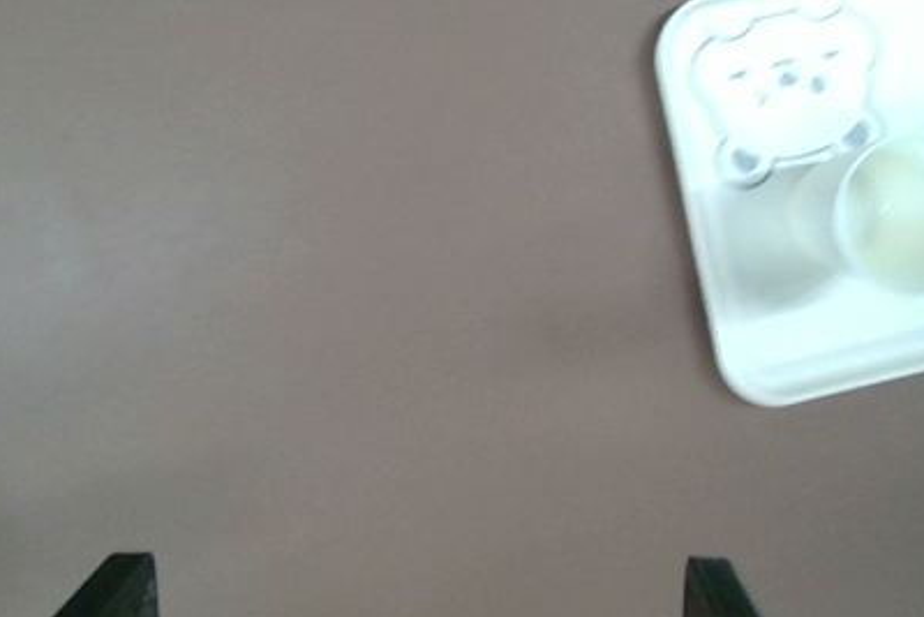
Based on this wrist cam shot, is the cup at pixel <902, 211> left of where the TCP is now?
No

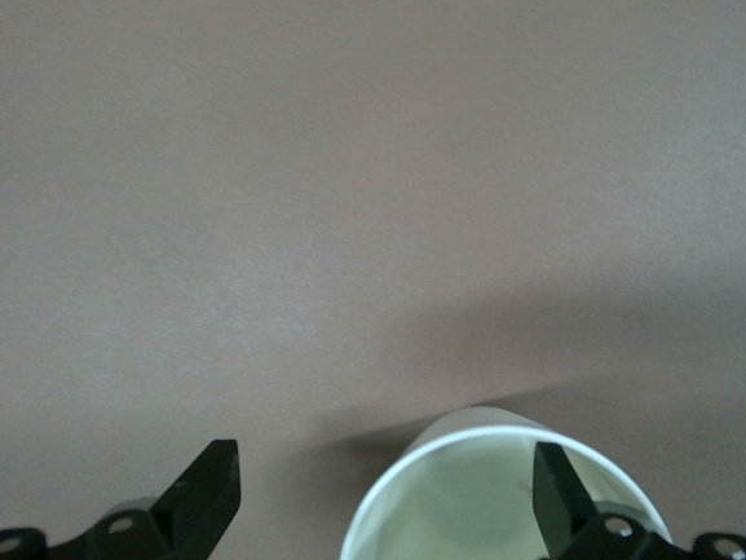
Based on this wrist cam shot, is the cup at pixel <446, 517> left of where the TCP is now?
No

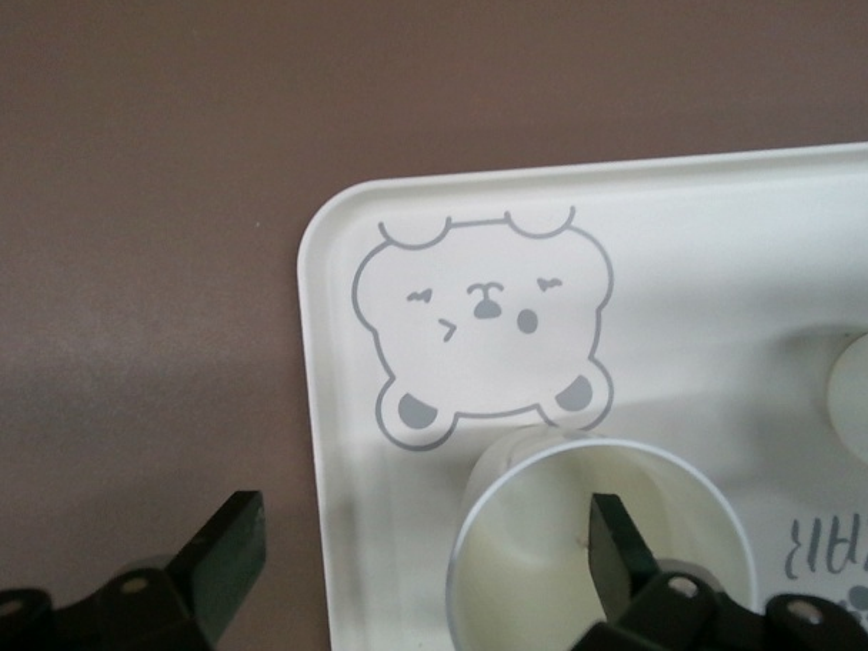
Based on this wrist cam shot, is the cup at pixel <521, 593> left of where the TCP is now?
No

